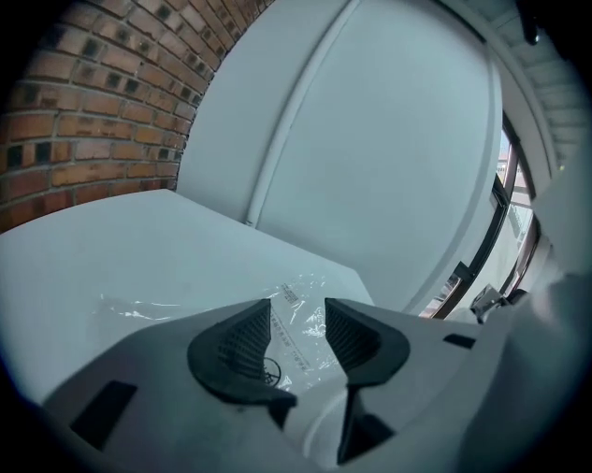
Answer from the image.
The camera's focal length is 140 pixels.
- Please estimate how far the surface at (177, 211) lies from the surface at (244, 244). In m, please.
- roughly 0.238 metres
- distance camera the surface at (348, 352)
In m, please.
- roughly 0.063 metres
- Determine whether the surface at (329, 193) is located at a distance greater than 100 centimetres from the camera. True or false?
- false
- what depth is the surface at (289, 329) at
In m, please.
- roughly 0.199 metres
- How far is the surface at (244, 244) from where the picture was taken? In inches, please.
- roughly 14.3 inches
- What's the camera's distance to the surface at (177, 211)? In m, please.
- roughly 0.346 metres
